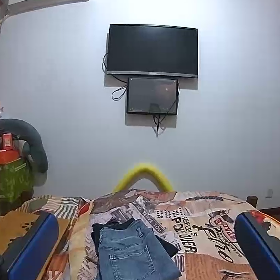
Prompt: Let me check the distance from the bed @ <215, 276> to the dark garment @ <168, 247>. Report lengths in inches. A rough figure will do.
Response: Around 7 inches.

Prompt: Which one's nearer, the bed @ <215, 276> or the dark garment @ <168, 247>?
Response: The bed is nearer the lens.

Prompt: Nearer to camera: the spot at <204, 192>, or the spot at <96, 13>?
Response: That would be the spot at <204, 192>.

